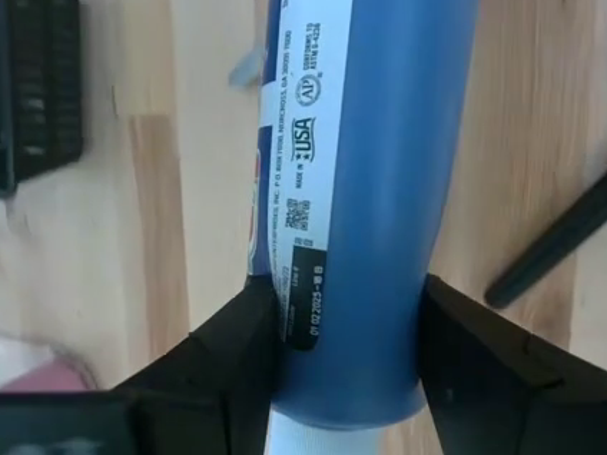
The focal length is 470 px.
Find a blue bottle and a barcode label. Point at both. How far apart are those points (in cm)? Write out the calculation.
Blue bottle: at (371, 20), depth ≈ 8.0 cm
Barcode label: at (298, 205), depth ≈ 8.7 cm
Offset in the image plane ≈ 3.4 cm
Depth offset = 8.7 − 8.0 = 0.7 cm
Total distance = √(offset in the image plane² + depth offset²) = √(3.4² + 0.7²) = 3.5 cm
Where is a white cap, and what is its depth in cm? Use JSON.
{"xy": [305, 447], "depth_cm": 9.0}
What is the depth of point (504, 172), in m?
0.174
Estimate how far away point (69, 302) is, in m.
0.271
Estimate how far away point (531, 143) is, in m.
0.169
